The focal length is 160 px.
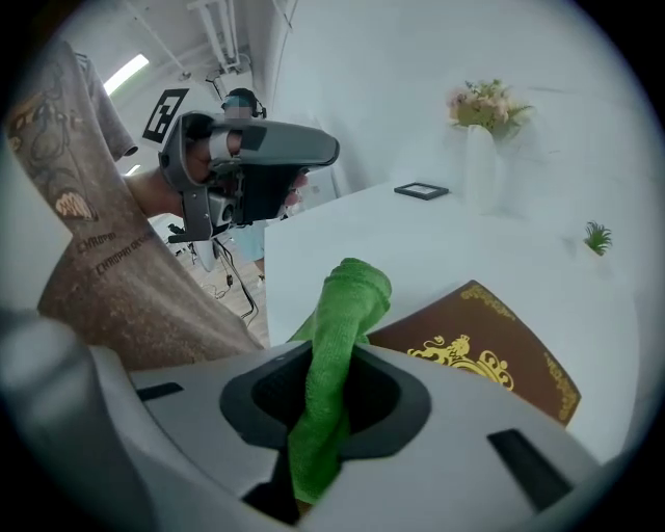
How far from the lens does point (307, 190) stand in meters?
1.28

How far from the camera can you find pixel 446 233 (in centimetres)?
27.6

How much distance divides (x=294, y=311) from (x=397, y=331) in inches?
6.12

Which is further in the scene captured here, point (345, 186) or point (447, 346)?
point (345, 186)

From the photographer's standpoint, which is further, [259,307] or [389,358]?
[259,307]

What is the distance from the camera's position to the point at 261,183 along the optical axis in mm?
141

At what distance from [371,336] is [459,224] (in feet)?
1.08

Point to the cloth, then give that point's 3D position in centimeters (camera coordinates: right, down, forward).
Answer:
(348, 296), at (1.0, 1.9, 9.1)

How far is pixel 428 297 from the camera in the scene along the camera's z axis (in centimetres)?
18.4

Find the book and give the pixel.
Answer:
(488,348)

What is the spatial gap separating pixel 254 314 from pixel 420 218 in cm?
161.5

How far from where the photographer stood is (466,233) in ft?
0.85

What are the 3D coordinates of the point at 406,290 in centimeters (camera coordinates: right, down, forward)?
(10.3, 3.6, 20.4)

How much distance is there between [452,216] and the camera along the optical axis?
315 mm

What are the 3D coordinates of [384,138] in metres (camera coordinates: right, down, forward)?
(0.231, -0.551, 0.560)

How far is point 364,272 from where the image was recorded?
9.9 centimetres

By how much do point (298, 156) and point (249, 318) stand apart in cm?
165.8

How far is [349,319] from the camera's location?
84 mm

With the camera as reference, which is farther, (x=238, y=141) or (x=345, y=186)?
(x=345, y=186)
